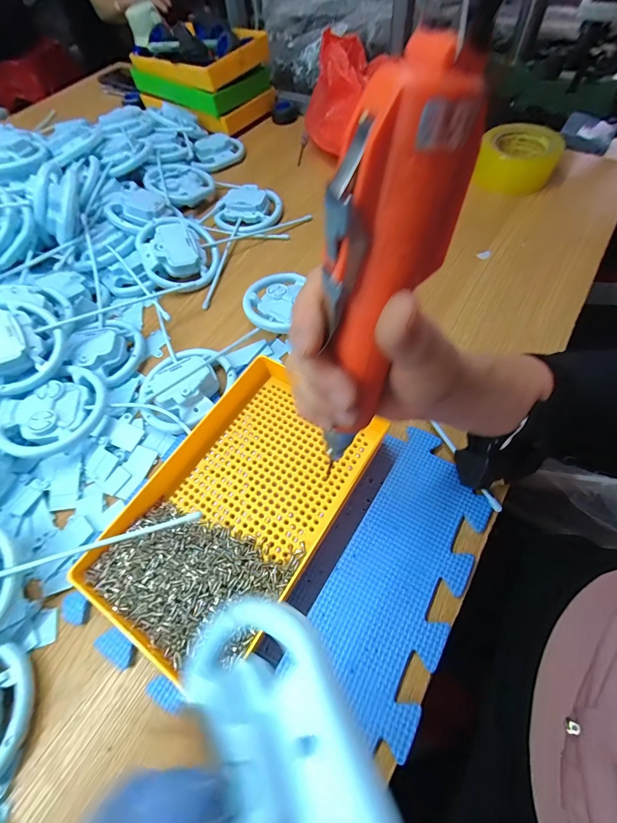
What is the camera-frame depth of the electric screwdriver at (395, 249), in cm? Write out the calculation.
Opposite edges: (480, 53), (358, 426)
Actual span across the line of sight: about 17.7 cm
Span in pixels = sqrt((480 - 358)^2 + (426 - 53)^2) = 392 px
Focal length: about 350 px
Depth = focal length * actual span / span in pixels = 350 * 17.7 / 392 = 15.8 cm
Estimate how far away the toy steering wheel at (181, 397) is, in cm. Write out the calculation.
Opposite edges: (216, 352), (150, 423)
Actual span across the line of sight: about 10.3 cm
Span in pixels = sqrt((216 - 150)^2 + (423 - 352)^2) = 97 px
Depth = focal length * actual span / span in pixels = 350 * 10.3 / 97 = 37.2 cm
